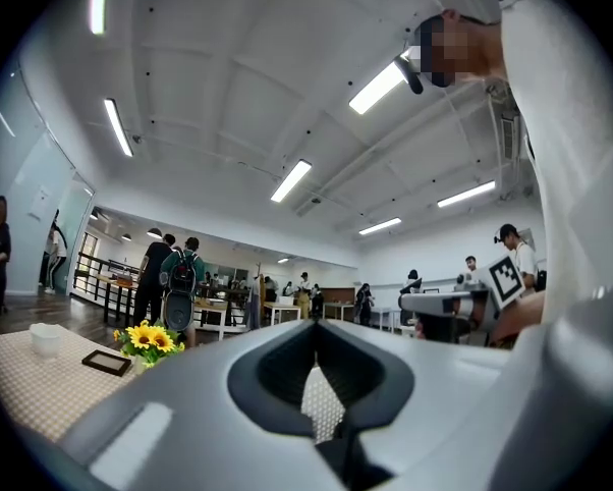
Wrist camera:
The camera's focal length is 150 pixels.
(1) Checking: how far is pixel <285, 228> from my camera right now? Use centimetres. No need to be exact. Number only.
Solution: 418
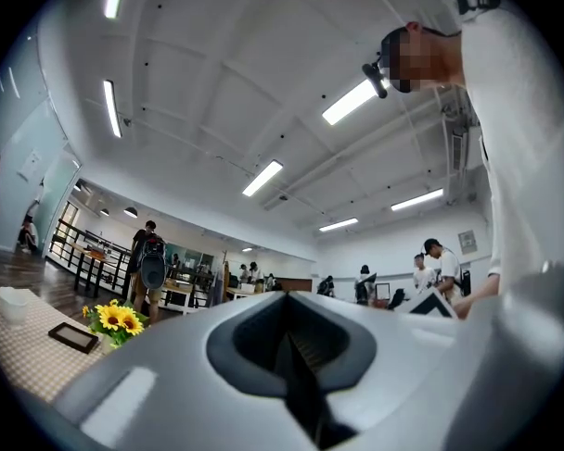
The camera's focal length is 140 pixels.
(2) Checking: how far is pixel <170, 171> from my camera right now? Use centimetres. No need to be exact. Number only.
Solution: 290
